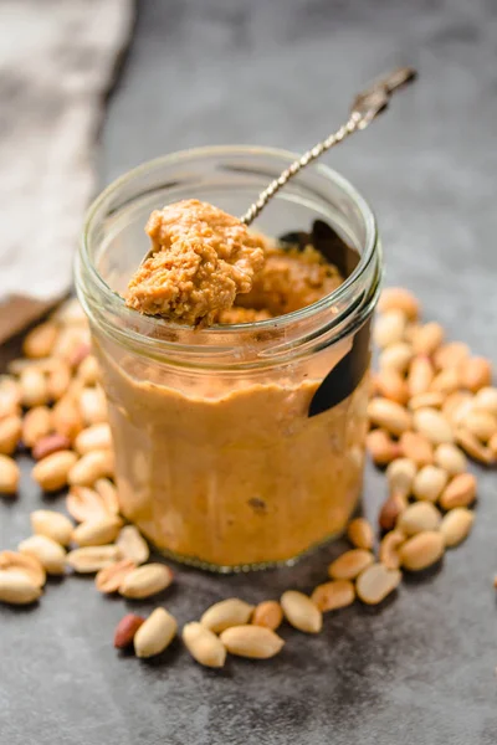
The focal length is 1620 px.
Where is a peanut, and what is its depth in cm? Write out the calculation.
Position in the image: (251, 641)
Opposite edges: (220, 637), (282, 645)
Size in pixels = sqrt((282 - 220)^2 + (645 - 637)^2) = 63 px
True size ≈ 1.6 cm
Distance from the camera = focal length * true size / size in pixels = 1620 * 1.6 / 63 = 41.1 cm
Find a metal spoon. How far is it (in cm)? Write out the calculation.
Position in the image: (353, 124)
Opposite edges: (142, 261), (413, 70)
Size in pixels = sqrt((413 - 142)^2 + (261 - 70)^2) = 332 px
True size ≈ 8.6 cm
Distance from the camera = focal length * true size / size in pixels = 1620 * 8.6 / 332 = 42.0 cm
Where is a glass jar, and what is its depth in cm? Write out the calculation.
Position in the image: (240, 385)
Opposite edges: (214, 150), (251, 568)
Size in pixels = sqrt((251 - 214)^2 + (568 - 150)^2) = 420 px
True size ≈ 10.5 cm
Distance from the camera = focal length * true size / size in pixels = 1620 * 10.5 / 420 = 40.5 cm
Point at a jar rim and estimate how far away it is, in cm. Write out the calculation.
Position in the image: (245, 327)
Opposite edges: (78, 252), (377, 237)
Size in pixels = sqrt((377 - 78)^2 + (252 - 237)^2) = 299 px
True size ≈ 7.2 cm
Distance from the camera = focal length * true size / size in pixels = 1620 * 7.2 / 299 = 39.0 cm
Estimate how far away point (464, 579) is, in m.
0.426
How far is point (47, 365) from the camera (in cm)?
48.2
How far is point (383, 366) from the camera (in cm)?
48.0
